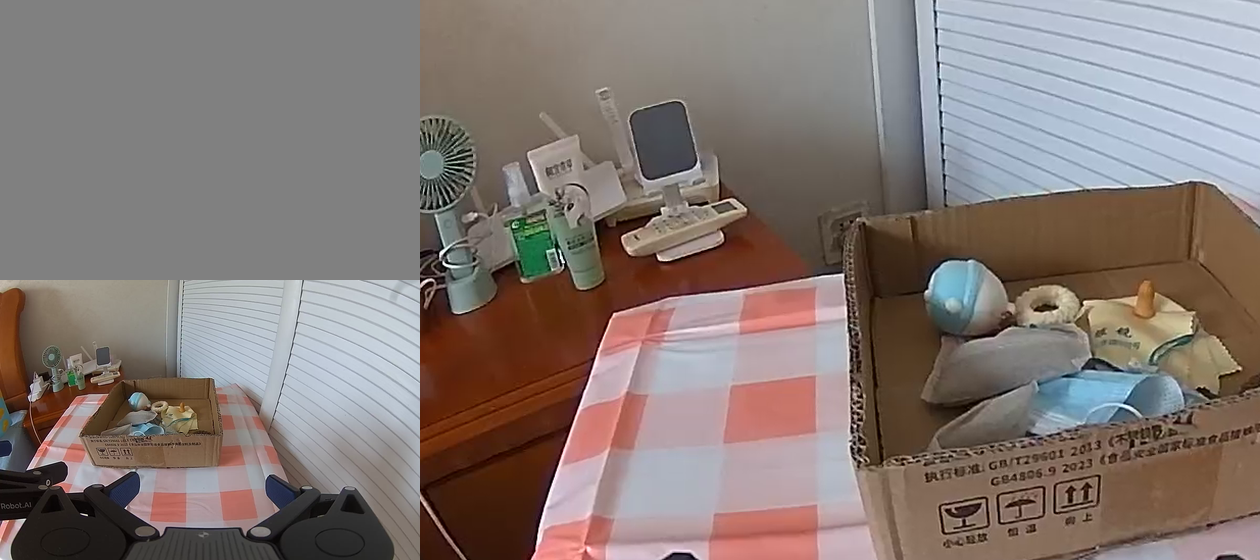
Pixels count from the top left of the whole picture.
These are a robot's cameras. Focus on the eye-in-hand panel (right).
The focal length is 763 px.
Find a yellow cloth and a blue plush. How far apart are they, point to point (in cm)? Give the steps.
Yellow cloth: pixel (1153, 335), depth ≈ 43.6 cm
Blue plush: pixel (962, 299), depth ≈ 44.3 cm
Gap across the image ≈ 11.4 cm
Depth gap = 44.3 − 43.6 = 0.7 cm
Distance = √(gap across the image² + depth gap²) = √(11.4² + 0.7²) = 11.4 cm
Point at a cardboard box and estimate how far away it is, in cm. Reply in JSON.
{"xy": [1127, 493], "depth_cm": 32.2}
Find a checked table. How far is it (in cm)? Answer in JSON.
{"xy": [780, 503], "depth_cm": 38.5}
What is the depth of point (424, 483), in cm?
54.9
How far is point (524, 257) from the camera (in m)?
0.707
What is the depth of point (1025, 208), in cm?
50.2
